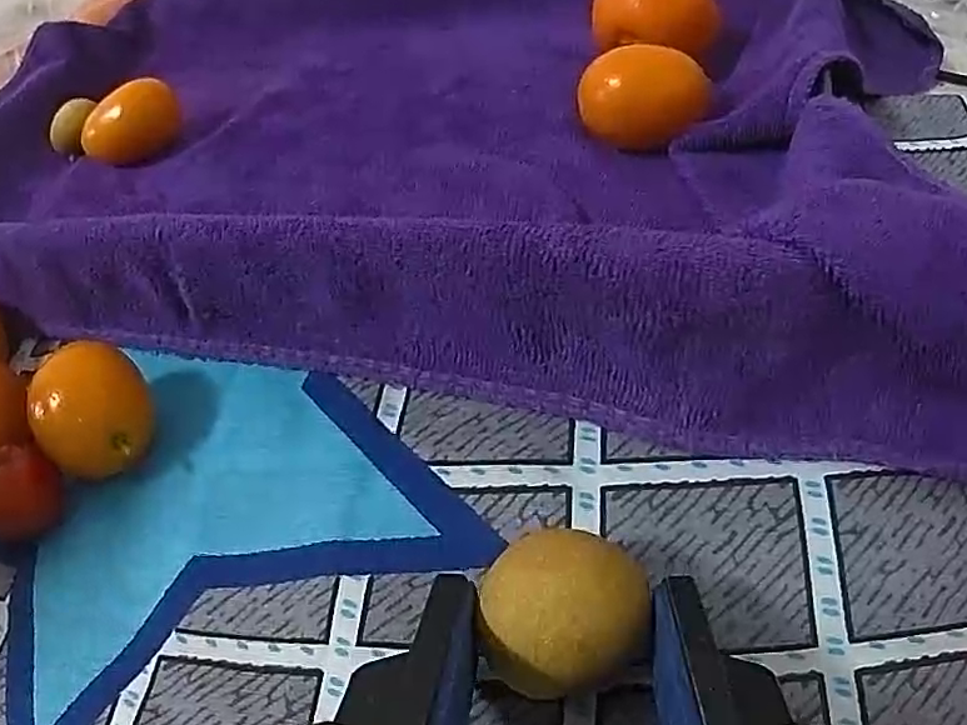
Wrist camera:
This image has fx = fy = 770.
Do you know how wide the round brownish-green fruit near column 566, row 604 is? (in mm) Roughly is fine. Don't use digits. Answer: twenty-five millimetres
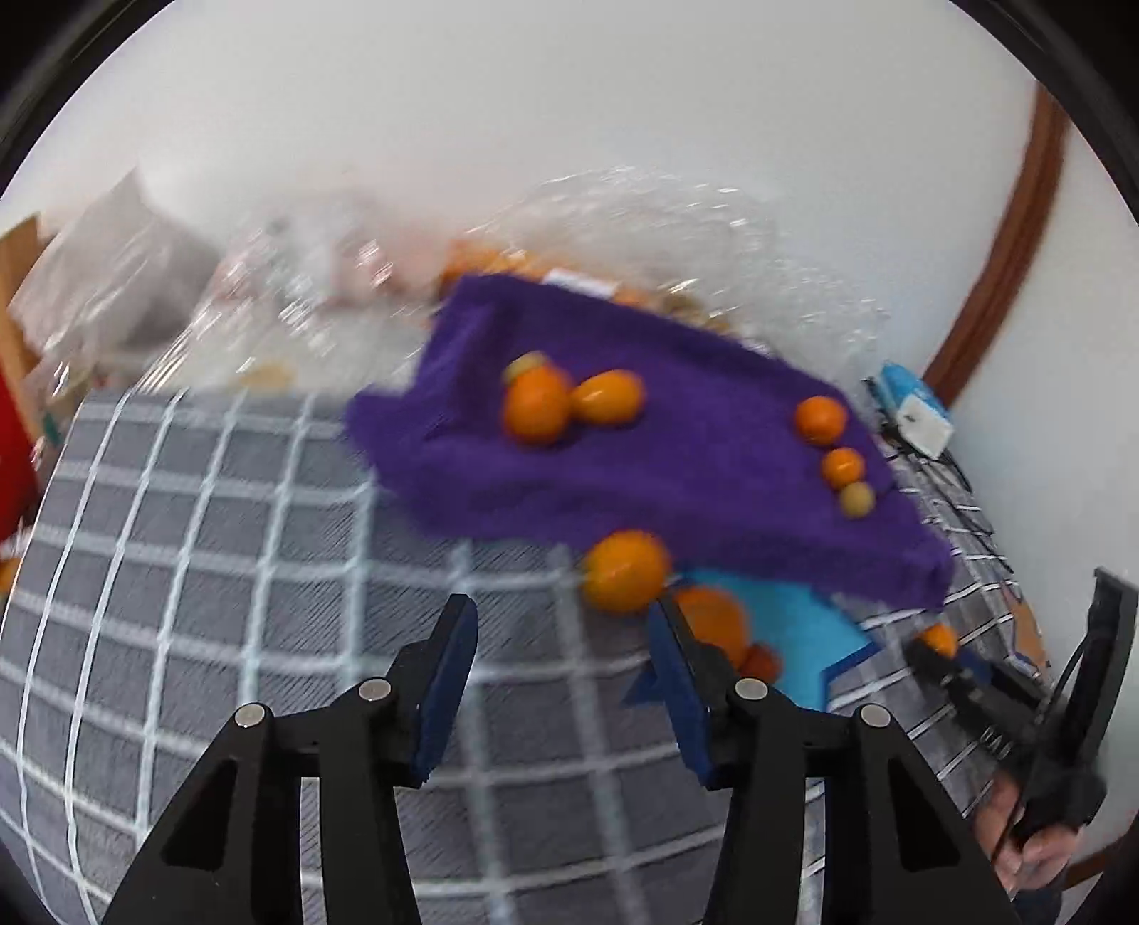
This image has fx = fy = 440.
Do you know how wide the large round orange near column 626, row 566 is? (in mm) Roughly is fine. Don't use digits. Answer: thirty-four millimetres
